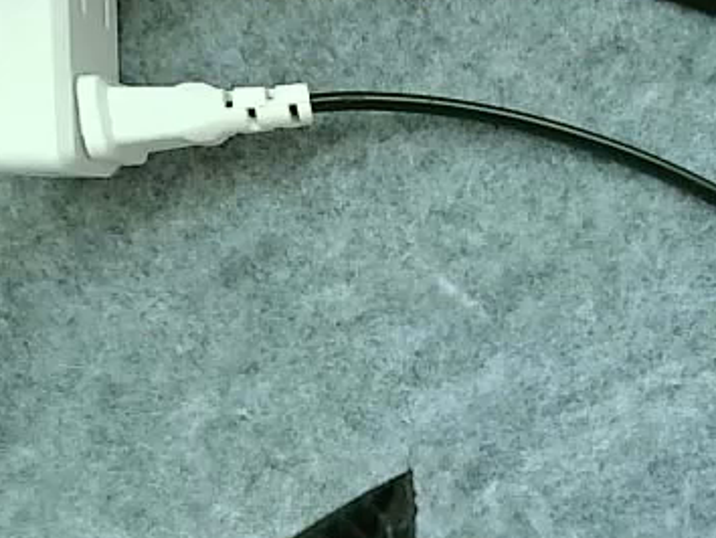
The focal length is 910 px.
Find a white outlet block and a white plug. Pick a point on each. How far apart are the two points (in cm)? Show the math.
White outlet block: at (21, 29), depth ≈ 14.9 cm
White plug: at (189, 106), depth ≈ 15.9 cm
Difference across the image ≈ 2.6 cm
Depth difference = 15.9 − 14.9 = 1.0 cm
Total distance = √(difference across the image² + depth difference²) = √(2.6² + 1.0²) = 2.8 cm
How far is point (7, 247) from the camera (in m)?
0.19
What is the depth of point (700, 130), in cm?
17.5
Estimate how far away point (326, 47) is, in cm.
17.5
